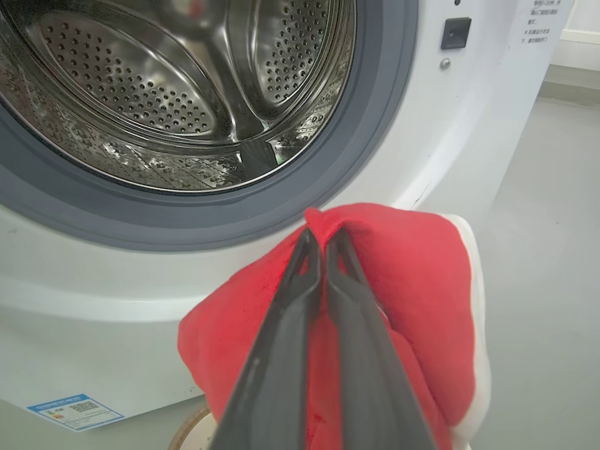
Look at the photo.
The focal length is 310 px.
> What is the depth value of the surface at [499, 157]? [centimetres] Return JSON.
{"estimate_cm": 30.3}
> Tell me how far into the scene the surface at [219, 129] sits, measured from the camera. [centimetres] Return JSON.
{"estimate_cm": 64.0}
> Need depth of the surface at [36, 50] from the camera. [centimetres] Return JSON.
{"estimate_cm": 49.0}
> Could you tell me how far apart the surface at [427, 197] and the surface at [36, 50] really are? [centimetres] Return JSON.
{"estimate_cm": 62.2}
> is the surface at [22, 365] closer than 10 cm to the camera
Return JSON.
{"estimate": false}
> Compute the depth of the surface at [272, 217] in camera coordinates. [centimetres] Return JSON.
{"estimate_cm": 31.0}
